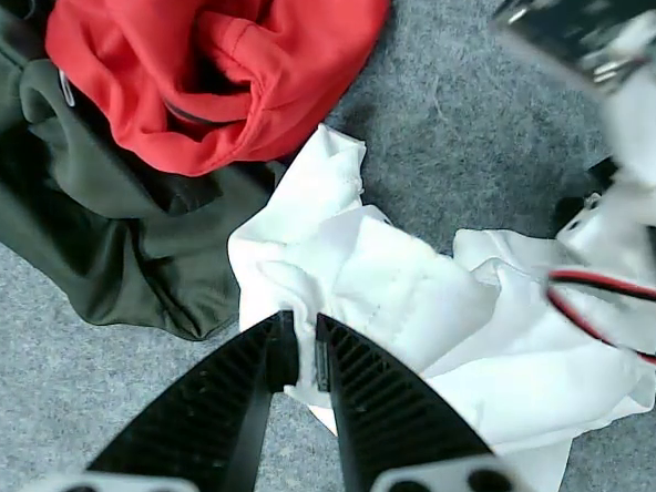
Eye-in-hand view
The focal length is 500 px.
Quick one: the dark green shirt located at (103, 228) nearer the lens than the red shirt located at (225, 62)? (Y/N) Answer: N
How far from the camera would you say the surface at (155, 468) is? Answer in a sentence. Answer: The surface at (155, 468) sits about 3.2 inches away.
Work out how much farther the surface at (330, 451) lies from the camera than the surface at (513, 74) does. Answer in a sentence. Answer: The surface at (330, 451) is 1.6 inches farther back.
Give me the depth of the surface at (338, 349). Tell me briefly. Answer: 4.7 inches.
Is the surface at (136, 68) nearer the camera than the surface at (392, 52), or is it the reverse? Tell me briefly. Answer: Should be the surface at (136, 68).
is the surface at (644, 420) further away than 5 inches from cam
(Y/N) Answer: Y
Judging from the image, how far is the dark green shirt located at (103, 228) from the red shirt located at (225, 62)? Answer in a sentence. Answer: I'd say 4.6 inches.
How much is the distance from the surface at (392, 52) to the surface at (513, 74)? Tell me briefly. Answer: About 2.4 inches.
